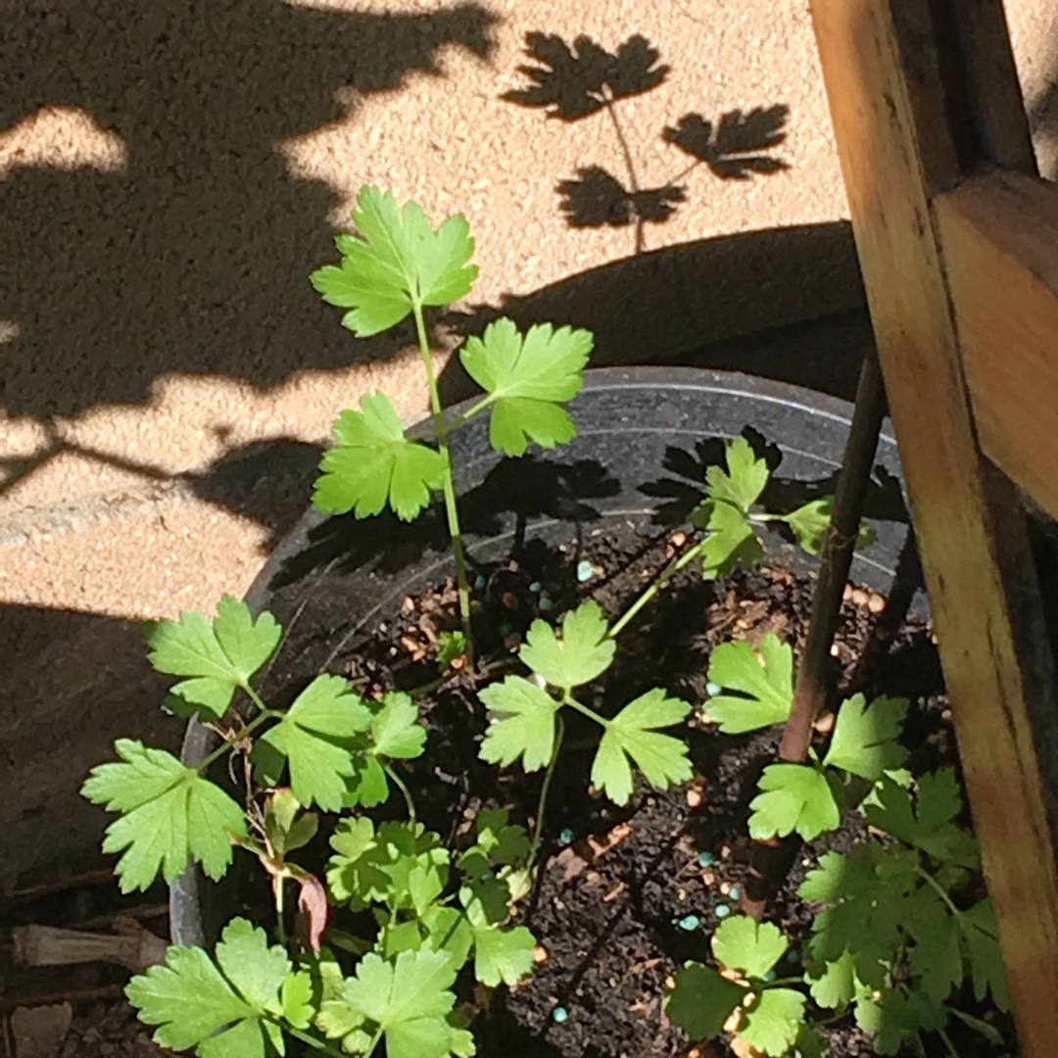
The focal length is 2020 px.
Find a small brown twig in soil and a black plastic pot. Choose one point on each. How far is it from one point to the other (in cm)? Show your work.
Small brown twig in soil: at (823, 621), depth: about 60.7 cm
Black plastic pot: at (560, 504), depth: about 75.1 cm
Difference in the image plane: about 8.5 cm
Depth difference = 75.1 - 60.7 = 14.4 cm
Straight-line distance = sqrt(difference in the image plane^2 + depth difference^2) = sqrt(8.5^2 + 14.4^2) = 16.7 cm
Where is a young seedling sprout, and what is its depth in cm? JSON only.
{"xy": [492, 361], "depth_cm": 65.3}
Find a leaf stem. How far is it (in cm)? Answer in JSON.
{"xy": [447, 481], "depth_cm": 65.8}
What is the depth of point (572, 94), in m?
0.715
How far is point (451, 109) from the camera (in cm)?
70.2
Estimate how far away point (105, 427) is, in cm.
75.2
